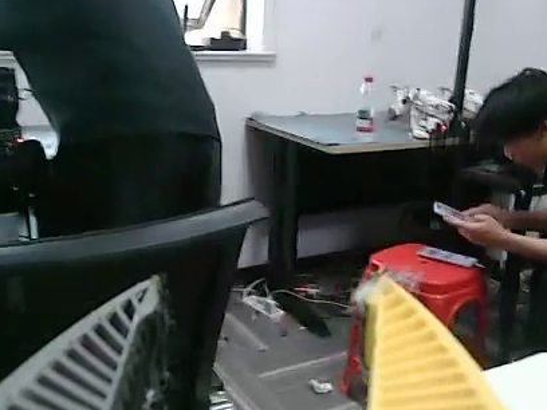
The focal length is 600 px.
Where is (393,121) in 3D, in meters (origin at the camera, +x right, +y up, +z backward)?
(0.446, 0.315, -2.306)

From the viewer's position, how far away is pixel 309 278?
2.425 metres

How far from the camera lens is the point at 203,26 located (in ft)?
6.973

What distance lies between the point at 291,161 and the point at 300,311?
0.540 meters

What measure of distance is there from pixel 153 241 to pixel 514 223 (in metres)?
1.390

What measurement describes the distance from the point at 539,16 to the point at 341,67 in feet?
3.040

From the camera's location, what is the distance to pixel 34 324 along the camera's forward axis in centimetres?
49.1

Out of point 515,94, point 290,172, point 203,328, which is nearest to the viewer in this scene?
point 203,328

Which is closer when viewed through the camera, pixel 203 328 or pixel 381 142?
pixel 203 328

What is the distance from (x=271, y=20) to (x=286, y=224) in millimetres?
765

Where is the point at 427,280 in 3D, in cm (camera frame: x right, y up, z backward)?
(39.6, -19.5, -164.5)

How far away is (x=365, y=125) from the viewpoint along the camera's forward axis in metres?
2.085

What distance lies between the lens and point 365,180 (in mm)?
2445

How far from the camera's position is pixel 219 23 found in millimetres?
2146

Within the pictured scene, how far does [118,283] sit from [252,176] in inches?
72.85

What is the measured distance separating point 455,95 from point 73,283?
5.692 ft

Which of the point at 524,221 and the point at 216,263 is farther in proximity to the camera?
the point at 524,221

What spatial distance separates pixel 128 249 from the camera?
47.0cm

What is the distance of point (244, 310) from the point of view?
2.139 m

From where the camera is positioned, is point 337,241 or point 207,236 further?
point 337,241

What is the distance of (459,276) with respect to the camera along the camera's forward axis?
1.672m

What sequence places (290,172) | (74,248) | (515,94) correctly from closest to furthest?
(74,248), (515,94), (290,172)

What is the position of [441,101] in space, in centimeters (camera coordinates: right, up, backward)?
(54.0, 33.7, -200.4)
